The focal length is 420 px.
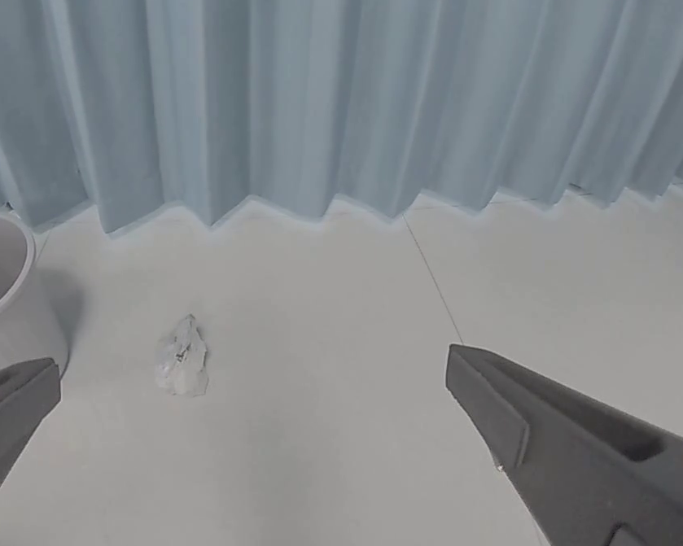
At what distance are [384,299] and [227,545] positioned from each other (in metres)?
0.462

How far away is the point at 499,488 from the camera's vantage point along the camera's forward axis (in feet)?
1.924

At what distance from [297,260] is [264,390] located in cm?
26.7

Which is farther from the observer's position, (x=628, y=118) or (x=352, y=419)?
(x=628, y=118)

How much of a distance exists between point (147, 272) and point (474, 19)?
29.63 inches

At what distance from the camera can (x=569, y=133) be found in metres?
0.843

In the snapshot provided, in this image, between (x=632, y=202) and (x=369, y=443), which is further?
(x=632, y=202)

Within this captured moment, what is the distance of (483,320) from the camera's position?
2.542 feet

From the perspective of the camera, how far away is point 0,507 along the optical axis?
45.1 centimetres

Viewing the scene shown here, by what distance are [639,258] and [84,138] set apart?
3.851 feet

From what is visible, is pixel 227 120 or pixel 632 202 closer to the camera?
pixel 227 120

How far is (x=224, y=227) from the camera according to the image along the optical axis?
2.799 ft

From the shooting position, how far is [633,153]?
896 mm

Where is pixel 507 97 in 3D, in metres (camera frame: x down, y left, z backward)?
(-0.315, -0.328, -0.748)

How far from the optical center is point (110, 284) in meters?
0.723

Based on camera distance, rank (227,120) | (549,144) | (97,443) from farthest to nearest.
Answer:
(549,144)
(227,120)
(97,443)

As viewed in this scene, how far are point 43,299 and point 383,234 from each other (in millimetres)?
638

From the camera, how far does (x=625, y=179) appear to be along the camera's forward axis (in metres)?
0.947

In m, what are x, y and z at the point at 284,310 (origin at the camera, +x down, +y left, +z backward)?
(0.066, 0.097, -0.744)

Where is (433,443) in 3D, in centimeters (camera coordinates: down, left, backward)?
(24.8, -13.6, -62.6)

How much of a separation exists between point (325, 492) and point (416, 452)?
13.9cm

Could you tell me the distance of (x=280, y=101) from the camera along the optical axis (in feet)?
2.296

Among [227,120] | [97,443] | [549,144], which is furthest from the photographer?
[549,144]
